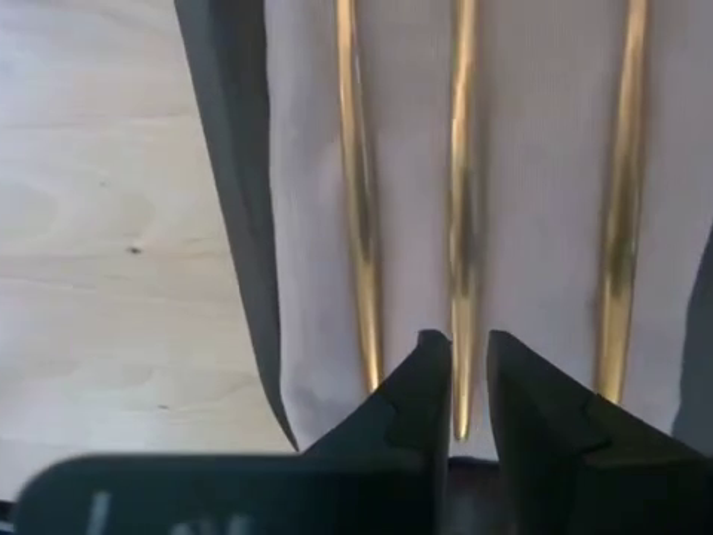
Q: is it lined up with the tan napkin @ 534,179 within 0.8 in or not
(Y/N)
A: N.
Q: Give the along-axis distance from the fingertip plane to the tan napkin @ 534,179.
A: Something like 2.9 cm.
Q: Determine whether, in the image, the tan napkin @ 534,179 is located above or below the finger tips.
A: In the image, the tan napkin @ 534,179 is above the finger tips.
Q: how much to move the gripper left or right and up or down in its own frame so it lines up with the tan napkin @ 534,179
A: Move the gripper 1.7 cm to the right and 3.4 cm up.
